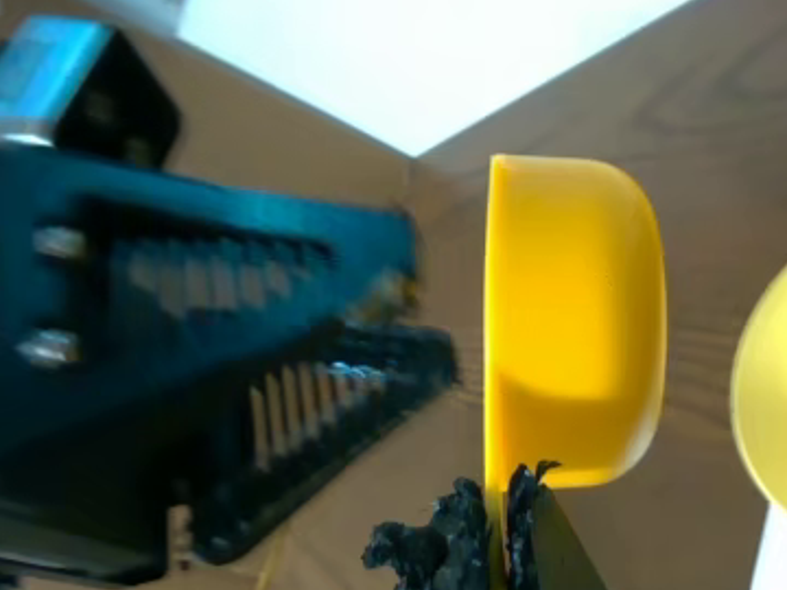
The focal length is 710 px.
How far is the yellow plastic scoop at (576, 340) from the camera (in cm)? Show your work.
Actual span ~ 5.6 cm
Opposite edges: (576, 160), (576, 486)
Span in the image = 486 - 160 = 326 px
Depth = focal length * actual span / span in the image = 710 * 5.6 / 326 = 12.2 cm
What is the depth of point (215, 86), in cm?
91.4
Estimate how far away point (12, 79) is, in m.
0.166
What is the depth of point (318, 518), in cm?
83.5
